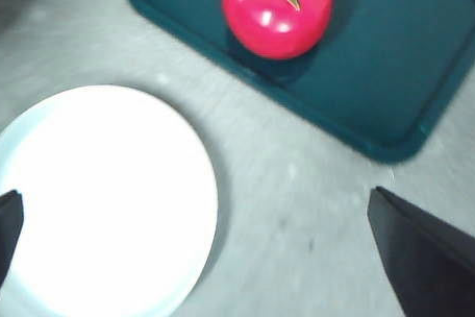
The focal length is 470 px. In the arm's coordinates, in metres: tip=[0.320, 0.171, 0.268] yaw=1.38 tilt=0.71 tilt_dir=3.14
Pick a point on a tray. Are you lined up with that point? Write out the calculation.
Tray: at (417, 59)
Where the gripper would land if lowered vertically: (245, 233)
Offset right in the picture ≈ 0.135 m
Offset up in the picture ≈ 0.128 m
Picture right, in the arm's axes = (cos(yaw), sin(yaw)) = (cos(1.38), sin(1.38)) = (0.190, 0.982)
Picture up, in the arm's axes = (-sin(yaw), cos(yaw)) = (-0.982, 0.190)
Move = offset right · picture right + offset up · picture up = 0.135 · (0.190, 0.982) + 0.128 · (-0.982, 0.190) = (-0.100, 0.157) m
Goal = tip + move = (0.320, 0.171) + (-0.100, 0.157) = (0.220, 0.328) m
Distance to move = √((-0.100)² + 0.157²) = 0.186 m
Lined up (within 0.02 m)? 0.186 ≥ 0.02, so no
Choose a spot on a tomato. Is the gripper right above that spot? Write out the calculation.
Tomato: at (278, 0)
Where the gripper would land if lowered vertically: (245, 233)
Offset right in the picture ≈ 0.031 m
Offset up in the picture ≈ 0.147 m
Picture right, in the arm's axes = (cos(yaw), sin(yaw)) = (cos(1.38), sin(1.38)) = (0.190, 0.982)
Picture up, in the arm's axes = (-sin(yaw), cos(yaw)) = (-0.982, 0.190)
Move = offset right · picture right + offset up · picture up = 0.031 · (0.190, 0.982) + 0.147 · (-0.982, 0.190) = (-0.138, 0.058) m
Goal = tip + move = (0.320, 0.171) + (-0.138, 0.058) = (0.182, 0.229) m
Distance to move = √((-0.138)² + 0.058²) = 0.150 m
Lined up (within 0.02 m)? 0.150 ≥ 0.02, so no
